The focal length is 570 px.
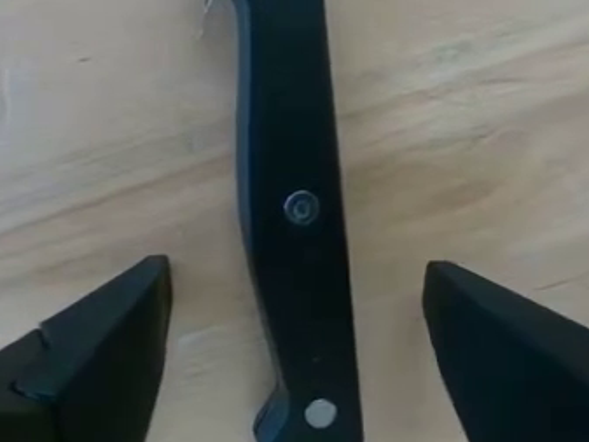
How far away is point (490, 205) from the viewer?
0.369 feet

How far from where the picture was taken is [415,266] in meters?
0.113

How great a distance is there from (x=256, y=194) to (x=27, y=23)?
0.047 metres

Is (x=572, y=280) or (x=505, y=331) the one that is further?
(x=572, y=280)

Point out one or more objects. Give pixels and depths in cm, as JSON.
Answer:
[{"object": "black knife handle", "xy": [294, 135], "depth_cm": 9.0}]

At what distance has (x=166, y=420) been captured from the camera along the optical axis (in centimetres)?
11.2

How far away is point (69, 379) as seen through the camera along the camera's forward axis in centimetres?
6.0

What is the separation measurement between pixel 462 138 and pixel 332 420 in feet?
0.185

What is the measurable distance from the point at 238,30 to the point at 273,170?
0.075 ft

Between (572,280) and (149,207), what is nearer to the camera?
(149,207)

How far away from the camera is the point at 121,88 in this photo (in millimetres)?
92

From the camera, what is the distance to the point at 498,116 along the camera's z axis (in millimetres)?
108

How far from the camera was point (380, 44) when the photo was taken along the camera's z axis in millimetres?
99

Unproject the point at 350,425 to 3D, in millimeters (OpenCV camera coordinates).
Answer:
(10, 37, 105)

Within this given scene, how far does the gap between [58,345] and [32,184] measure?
0.038 m

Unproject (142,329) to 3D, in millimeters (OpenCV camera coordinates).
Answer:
(-23, 17, 86)

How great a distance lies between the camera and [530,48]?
10.5cm

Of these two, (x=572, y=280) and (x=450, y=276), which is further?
(x=572, y=280)
